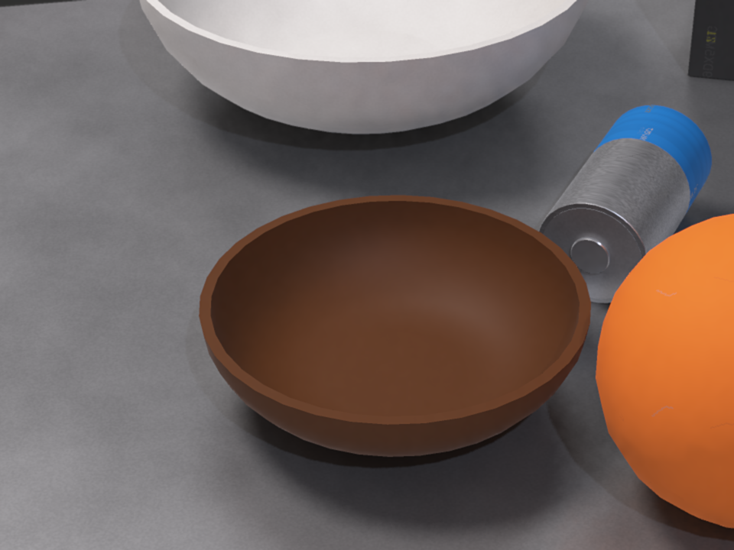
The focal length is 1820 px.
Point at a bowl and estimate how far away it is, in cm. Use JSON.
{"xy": [394, 323], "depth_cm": 50.8}
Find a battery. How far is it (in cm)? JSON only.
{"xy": [629, 195], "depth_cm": 50.9}
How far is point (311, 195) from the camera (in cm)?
57.0
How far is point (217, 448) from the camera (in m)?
0.471
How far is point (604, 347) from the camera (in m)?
0.432
